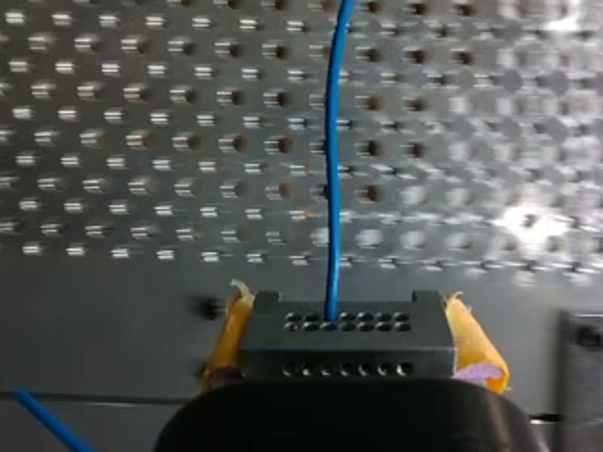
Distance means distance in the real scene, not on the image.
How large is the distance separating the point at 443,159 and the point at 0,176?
0.195 meters

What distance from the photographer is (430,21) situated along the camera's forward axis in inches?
9.57

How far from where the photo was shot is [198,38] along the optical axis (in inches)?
9.85

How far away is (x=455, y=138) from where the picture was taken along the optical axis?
246mm

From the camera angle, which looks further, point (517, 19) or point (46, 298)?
point (46, 298)

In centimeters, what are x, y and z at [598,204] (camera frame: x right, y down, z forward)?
(13.1, -1.0, 24.4)

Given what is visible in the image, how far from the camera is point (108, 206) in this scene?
10.20 inches

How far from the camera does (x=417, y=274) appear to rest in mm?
252

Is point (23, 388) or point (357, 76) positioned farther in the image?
point (23, 388)

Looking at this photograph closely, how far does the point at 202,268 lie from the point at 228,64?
0.295ft

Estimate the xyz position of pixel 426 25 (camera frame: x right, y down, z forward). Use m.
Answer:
(0.054, -0.086, 0.243)

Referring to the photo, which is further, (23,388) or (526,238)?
(23,388)

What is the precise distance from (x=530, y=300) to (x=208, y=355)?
0.148 metres

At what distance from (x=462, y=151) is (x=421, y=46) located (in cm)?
4.9

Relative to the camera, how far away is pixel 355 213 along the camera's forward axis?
0.825 ft

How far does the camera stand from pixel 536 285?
0.248 m

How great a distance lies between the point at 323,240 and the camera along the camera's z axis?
0.832ft

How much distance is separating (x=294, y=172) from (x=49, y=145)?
0.108 m

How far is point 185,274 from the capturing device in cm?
25.9

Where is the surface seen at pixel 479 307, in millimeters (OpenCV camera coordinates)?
(80, 37, 251)

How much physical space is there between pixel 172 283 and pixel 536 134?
0.572 ft
